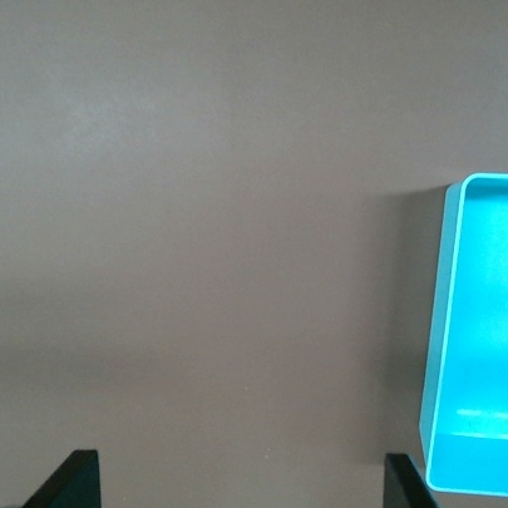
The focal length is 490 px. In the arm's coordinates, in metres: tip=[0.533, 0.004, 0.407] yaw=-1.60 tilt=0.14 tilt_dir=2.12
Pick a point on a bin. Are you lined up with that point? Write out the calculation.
Bin: at (443, 311)
Going straight down, the gripper lands at: (307, 270)
Offset right in the picture ~ 0.138 m
Offset up in the picture ~ -0.029 m
Picture right, in the arm's axes = (cos(yaw), sin(yaw)) = (cos(-1.60), sin(-1.60)) = (-0.029, -1.000)
Picture up, in the arm's axes = (-sin(yaw), cos(yaw)) = (1.000, -0.029)
Move = offset right * picture right + offset up * picture up = 0.138 * (-0.029, -1.000) + (-0.029) * (1.000, -0.029) = (-0.033, -0.137) m
New position = tip + move = (0.533, 0.004) + (-0.033, -0.137) = (0.500, -0.133) m
Distance to move = sqrt((-0.033)**2 + (-0.137)**2) = 0.141 m
Lined up (within 0.02 m)? 0.141 >= 0.02, so no
